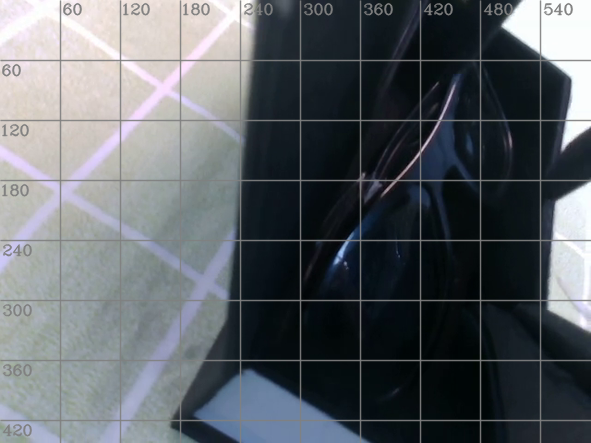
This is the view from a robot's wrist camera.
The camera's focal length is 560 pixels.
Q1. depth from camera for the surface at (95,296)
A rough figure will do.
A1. It's 123 millimeters away.

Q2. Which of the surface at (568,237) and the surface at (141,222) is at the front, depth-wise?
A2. The surface at (141,222) is closest.

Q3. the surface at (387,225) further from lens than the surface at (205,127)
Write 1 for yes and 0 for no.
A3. 0

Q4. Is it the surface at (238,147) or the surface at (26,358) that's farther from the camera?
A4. The surface at (238,147) lies farther out.

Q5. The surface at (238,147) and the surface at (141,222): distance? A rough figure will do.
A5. I get 40 millimeters.

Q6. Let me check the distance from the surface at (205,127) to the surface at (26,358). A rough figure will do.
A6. The distance is about 79 millimeters.

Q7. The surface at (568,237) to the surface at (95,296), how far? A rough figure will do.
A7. Around 177 millimeters, point to point.

